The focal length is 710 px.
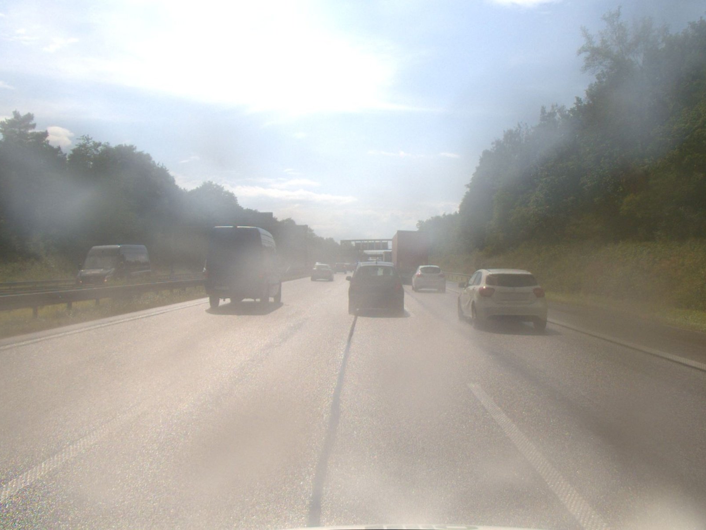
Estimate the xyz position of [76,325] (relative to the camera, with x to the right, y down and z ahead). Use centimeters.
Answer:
(-667, 140, 1753)

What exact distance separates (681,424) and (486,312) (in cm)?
962

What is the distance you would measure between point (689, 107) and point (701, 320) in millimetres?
23403

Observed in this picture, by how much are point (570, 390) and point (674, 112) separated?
35.5 meters

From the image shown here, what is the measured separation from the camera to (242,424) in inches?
268

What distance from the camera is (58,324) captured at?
16.8 m

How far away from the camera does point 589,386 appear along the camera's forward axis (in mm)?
8982

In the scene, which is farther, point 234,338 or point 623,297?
point 623,297

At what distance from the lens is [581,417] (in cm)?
710

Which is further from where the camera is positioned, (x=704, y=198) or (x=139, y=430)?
(x=704, y=198)

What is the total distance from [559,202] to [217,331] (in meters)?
44.2

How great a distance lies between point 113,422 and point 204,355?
16.5 ft

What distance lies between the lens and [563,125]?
61.0m

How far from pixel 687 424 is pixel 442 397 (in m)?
2.71

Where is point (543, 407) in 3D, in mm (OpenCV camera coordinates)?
(2054, 1465, 7619)

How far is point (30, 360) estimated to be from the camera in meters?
11.1

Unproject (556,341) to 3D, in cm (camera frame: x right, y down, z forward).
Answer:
(413, 148, 1431)

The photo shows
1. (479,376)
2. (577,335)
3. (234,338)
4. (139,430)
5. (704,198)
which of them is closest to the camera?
(139,430)

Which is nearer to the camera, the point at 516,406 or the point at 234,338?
the point at 516,406

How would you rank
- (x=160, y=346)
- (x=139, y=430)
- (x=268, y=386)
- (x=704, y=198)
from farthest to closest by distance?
(x=704, y=198) > (x=160, y=346) > (x=268, y=386) > (x=139, y=430)

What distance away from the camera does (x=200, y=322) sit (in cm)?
1856

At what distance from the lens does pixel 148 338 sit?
46.8ft

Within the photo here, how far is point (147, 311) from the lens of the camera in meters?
22.5
